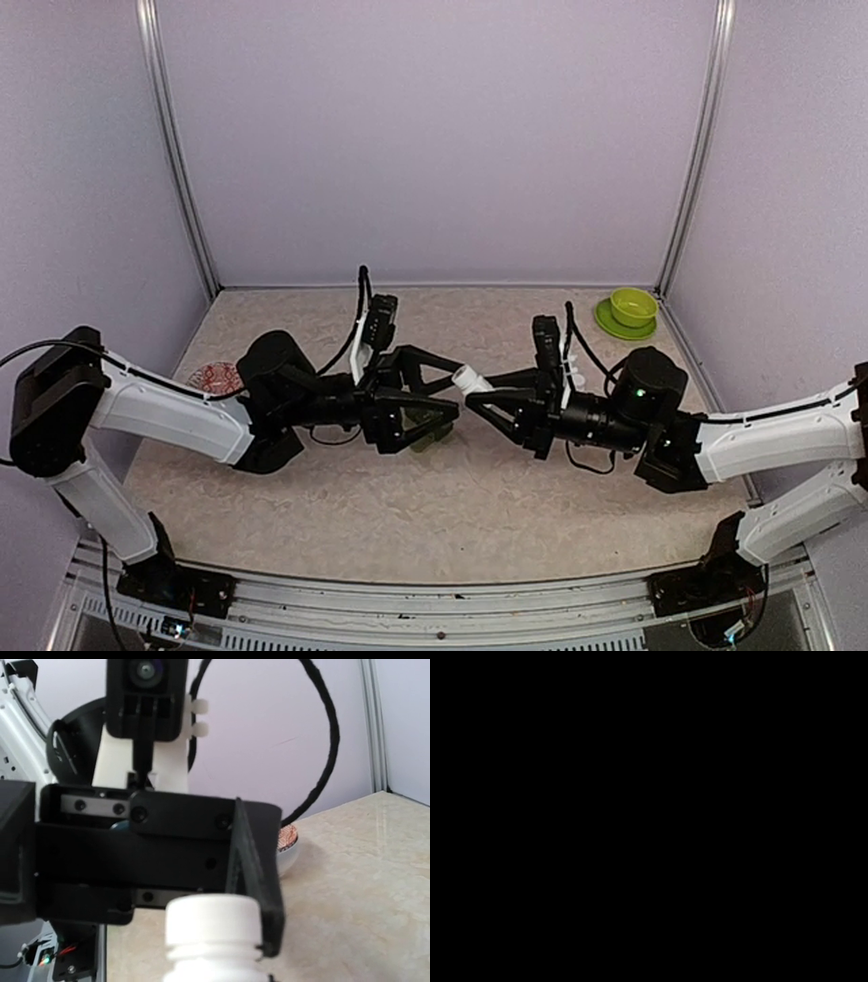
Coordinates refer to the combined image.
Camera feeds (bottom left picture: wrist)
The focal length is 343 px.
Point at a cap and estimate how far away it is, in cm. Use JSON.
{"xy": [212, 917], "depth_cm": 7.9}
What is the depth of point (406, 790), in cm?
79.3
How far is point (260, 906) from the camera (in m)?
0.10
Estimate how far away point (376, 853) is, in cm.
57.6
